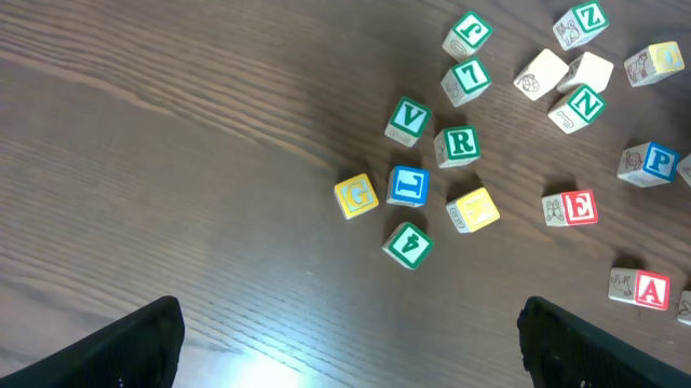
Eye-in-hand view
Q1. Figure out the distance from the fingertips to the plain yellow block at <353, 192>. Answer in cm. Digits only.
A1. 21.1

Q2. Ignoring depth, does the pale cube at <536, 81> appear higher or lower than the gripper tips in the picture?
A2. higher

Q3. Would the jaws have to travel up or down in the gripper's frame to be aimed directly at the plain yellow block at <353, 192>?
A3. down

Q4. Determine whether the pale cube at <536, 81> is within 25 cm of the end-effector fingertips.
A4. no

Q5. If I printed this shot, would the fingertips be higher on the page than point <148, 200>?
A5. no

